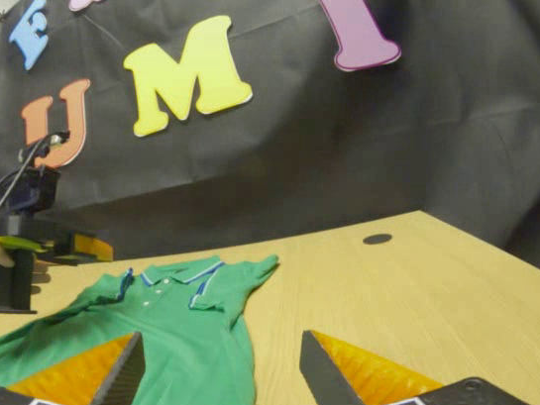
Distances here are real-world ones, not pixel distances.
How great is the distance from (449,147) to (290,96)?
0.37 meters

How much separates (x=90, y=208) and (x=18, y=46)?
89.3 cm

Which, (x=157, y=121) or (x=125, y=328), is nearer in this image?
(x=125, y=328)

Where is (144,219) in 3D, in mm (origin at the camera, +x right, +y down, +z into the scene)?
(-329, 52, 787)

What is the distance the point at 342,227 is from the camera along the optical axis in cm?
71.7

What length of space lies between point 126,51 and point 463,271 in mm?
988

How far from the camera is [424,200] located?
66.4 cm

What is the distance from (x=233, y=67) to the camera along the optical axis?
2.252 ft

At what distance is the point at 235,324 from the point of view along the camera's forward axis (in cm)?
33.9

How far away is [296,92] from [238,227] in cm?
37.8

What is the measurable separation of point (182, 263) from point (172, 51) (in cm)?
61.7

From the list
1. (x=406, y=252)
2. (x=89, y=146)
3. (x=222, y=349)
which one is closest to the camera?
(x=222, y=349)

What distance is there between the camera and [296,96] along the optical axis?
0.65 metres

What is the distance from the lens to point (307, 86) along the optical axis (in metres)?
0.64

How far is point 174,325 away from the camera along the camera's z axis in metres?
0.36

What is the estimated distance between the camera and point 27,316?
1.269ft

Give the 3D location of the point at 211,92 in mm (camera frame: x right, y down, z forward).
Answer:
(-133, -299, 707)

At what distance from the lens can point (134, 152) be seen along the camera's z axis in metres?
0.77

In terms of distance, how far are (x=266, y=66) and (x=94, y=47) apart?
23.22 inches

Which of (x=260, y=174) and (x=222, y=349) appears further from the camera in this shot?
(x=260, y=174)

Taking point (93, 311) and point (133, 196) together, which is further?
point (133, 196)

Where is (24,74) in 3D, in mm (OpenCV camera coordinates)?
(-902, -558, 829)

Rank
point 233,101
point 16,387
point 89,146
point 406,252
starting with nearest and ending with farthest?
point 16,387 < point 406,252 < point 233,101 < point 89,146
